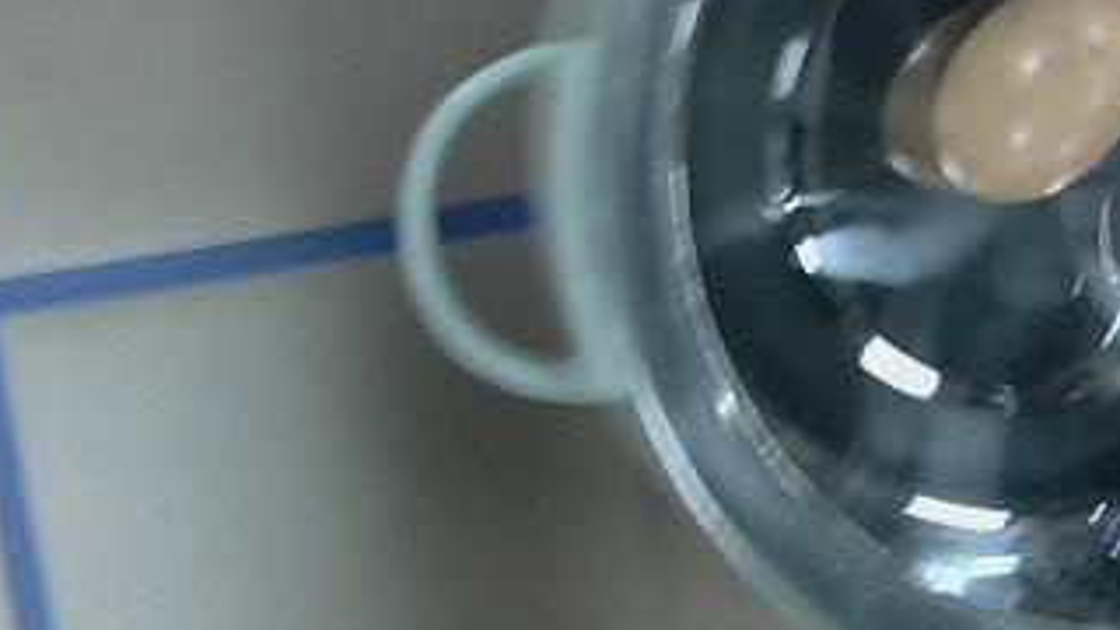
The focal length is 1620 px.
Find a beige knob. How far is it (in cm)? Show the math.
Pixel: (1023, 92)
Edge pixels: (990, 9), (1058, 189)
Apparent span = √((1058 - 990)² + (189 - 9)²) = 192 px
Real span ≈ 4.5 cm
Distance = focal length × real span / apparent span = 1620 × 4.5 / 192 = 38.0 cm
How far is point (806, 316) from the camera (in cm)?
40.3
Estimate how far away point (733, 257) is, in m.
0.40
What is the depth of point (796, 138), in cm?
40.1
